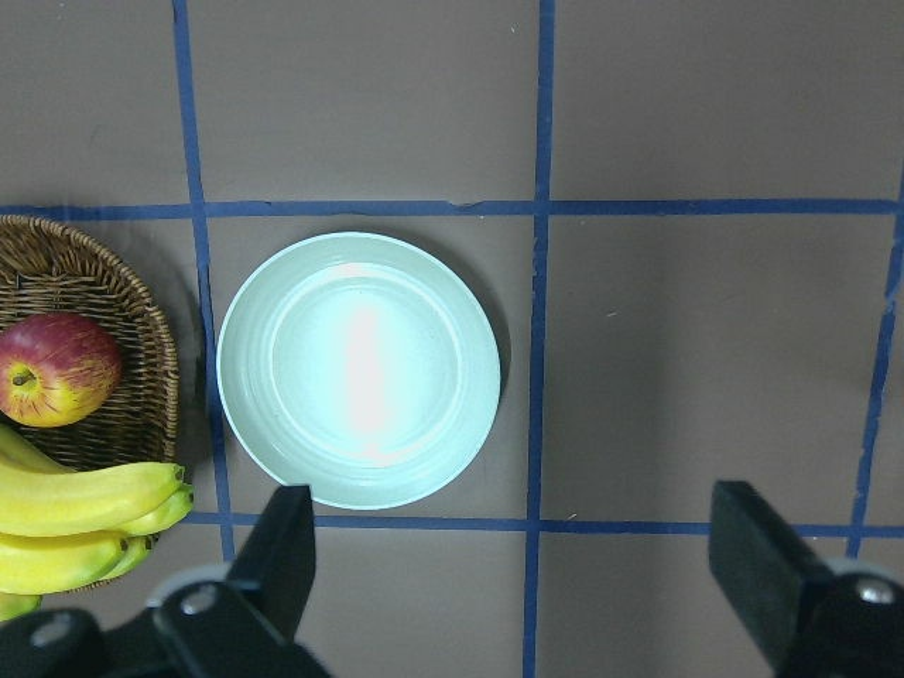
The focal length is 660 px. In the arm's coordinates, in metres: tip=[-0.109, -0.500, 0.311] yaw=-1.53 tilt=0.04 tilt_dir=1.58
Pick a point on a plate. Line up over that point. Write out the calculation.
Plate: at (359, 353)
Spot straight below the gripper: (505, 301)
Offset right in the picture ~ -0.104 m
Offset up in the picture ~ -0.036 m
Picture right, in the arm's axes = (cos(yaw), sin(yaw)) = (cos(-1.53), sin(-1.53)) = (0.041, -0.999)
Picture up, in the arm's axes = (-sin(yaw), cos(yaw)) = (0.999, 0.041)
Move = offset right * picture right + offset up * picture up = -0.104 * (0.041, -0.999) + (-0.036) * (0.999, 0.041) = (-0.040, 0.102) m
Target = tip + move = (-0.109, -0.500) + (-0.040, 0.102) = (-0.149, -0.398) m
Distance to move = sqrt((-0.040)**2 + 0.102**2) = 0.110 m
Lined up before the move (within 0.02 m)? 0.110 >= 0.02, so no
